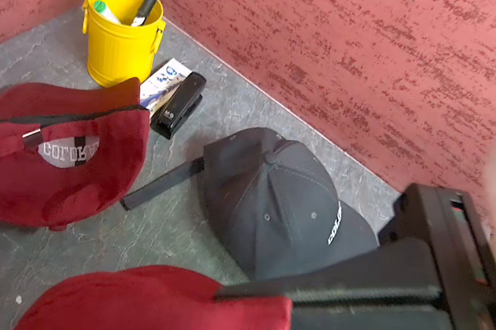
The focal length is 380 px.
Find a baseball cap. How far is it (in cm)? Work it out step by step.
Position in the image: (282, 222)
Edges: (232, 255), (296, 141)
Size in the image = √((296 - 232)² + (255 - 141)²) = 131 px
True size ≈ 14.9 cm
Depth = focal length × true size / size in the image = 380 × 14.9 / 131 = 43.2 cm
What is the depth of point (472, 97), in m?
0.565
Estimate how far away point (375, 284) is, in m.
0.133
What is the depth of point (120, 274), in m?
0.150
